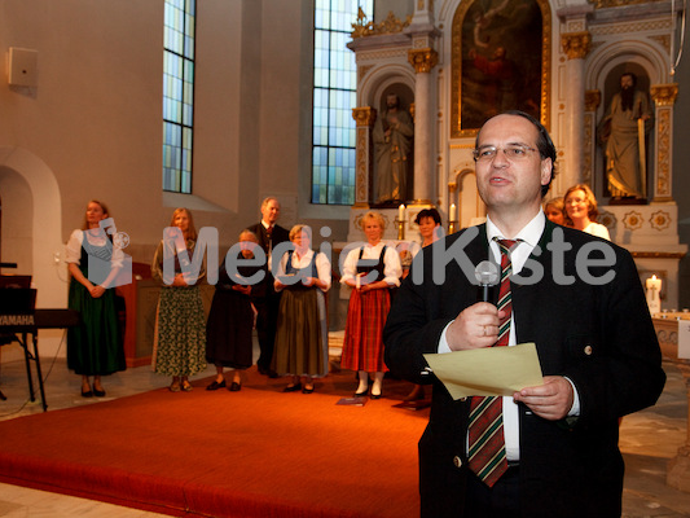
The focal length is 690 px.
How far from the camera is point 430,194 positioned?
1102 centimetres

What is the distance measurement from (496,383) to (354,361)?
488 centimetres

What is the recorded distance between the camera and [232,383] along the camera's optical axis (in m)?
6.78

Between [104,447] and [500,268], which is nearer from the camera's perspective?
[500,268]

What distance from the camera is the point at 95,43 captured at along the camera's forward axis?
30.1ft

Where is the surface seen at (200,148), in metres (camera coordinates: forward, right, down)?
(11.97, -2.51, -1.91)

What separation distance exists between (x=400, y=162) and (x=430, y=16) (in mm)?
2319

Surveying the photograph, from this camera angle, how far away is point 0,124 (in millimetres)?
7883

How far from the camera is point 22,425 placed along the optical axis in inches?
198

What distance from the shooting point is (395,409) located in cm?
587

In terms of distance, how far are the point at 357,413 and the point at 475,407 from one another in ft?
13.9

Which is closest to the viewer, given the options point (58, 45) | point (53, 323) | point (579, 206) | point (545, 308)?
point (545, 308)

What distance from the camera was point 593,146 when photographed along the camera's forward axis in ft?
33.8

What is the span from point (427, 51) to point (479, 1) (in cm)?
109

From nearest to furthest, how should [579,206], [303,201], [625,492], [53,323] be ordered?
[625,492], [579,206], [53,323], [303,201]

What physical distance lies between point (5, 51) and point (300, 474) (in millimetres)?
6455

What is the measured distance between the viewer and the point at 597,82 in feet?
34.0

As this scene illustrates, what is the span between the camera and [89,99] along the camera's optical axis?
29.9 feet

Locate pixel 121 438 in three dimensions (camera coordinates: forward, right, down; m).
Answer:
(4.72, -1.53, 1.22)

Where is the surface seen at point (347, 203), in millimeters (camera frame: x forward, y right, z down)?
(13602, 51, -1080)

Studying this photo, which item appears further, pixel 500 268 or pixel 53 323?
pixel 53 323

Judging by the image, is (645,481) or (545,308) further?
(645,481)

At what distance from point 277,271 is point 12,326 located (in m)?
2.43
